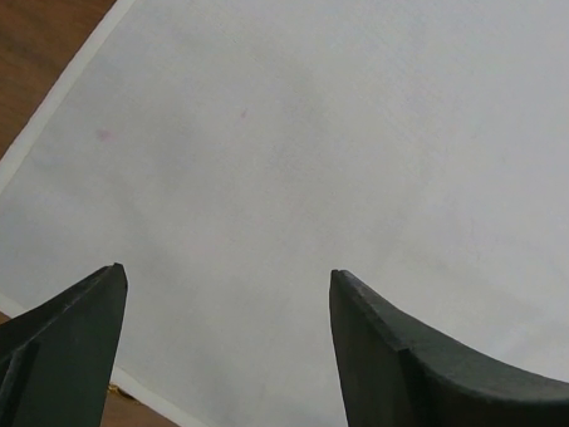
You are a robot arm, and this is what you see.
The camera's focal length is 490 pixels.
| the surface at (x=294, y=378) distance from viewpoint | 33 cm |
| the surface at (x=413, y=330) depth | 10 cm |
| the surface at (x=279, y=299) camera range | 32 cm |
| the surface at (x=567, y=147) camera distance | 41 cm |
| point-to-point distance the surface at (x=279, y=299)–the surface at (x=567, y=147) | 27 cm |
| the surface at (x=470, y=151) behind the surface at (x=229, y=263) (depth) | 7 cm |
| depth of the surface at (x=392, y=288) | 35 cm |
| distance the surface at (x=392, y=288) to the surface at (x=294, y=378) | 9 cm |
